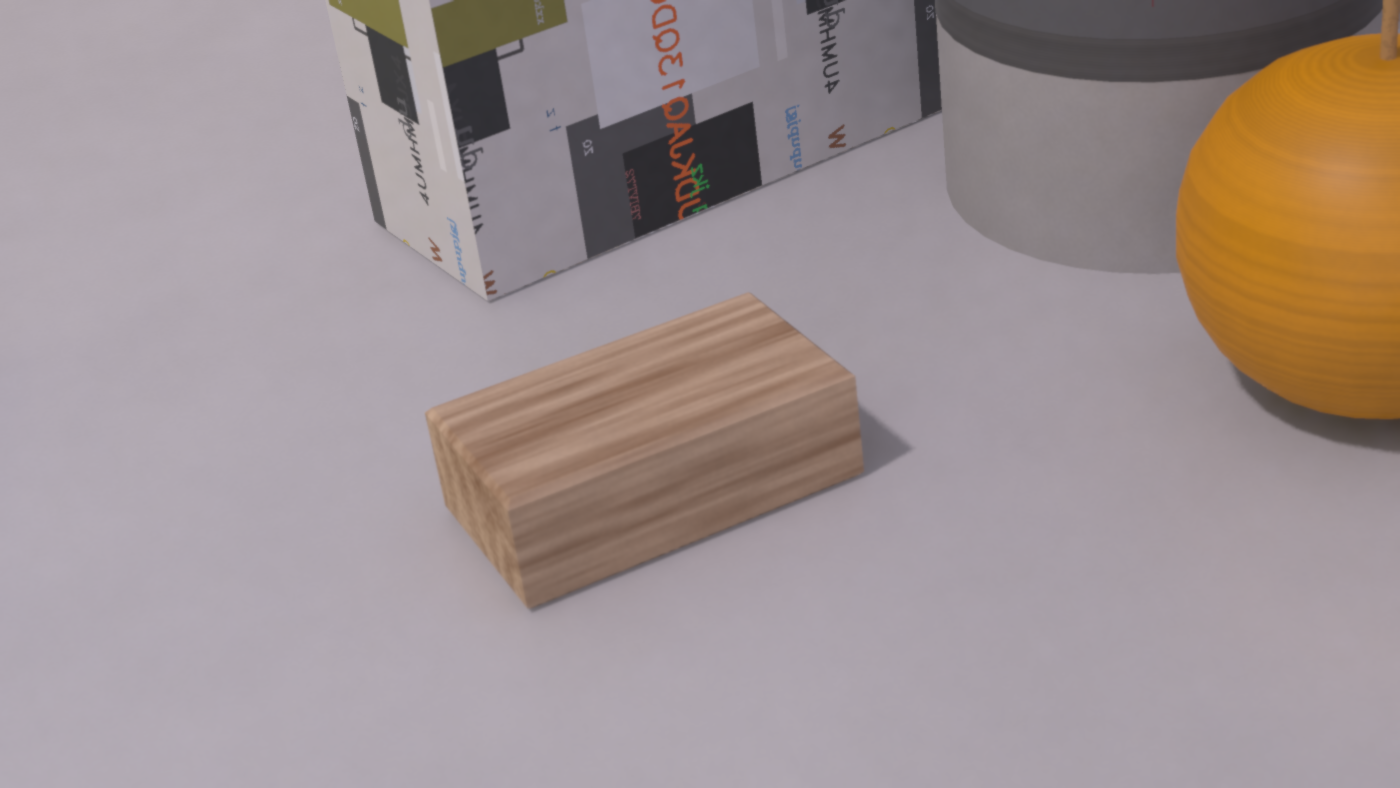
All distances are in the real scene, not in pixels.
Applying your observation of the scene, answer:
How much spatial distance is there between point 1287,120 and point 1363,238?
0.077 feet

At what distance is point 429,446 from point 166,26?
25.0cm

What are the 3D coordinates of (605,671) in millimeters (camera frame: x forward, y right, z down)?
(321, -14, 42)

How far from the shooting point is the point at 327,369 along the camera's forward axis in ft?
1.344

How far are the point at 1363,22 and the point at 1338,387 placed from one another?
0.092 meters

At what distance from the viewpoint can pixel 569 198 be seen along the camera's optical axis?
0.426 metres

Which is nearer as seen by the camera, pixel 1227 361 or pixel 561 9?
pixel 1227 361

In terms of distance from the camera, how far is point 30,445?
398mm

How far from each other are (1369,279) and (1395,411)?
2.9cm

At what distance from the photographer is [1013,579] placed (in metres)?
0.329

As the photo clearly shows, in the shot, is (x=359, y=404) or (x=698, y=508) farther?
(x=359, y=404)

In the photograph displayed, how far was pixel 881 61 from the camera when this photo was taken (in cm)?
46.0

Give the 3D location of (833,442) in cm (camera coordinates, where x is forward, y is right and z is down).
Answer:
(35.0, 2.2, 0.8)

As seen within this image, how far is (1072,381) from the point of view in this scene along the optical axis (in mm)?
375

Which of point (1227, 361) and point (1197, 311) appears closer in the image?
point (1197, 311)

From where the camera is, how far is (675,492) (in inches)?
13.34

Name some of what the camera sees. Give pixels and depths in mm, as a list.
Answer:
- block (644, 445): 334 mm

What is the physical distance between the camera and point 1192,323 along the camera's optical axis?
0.387m
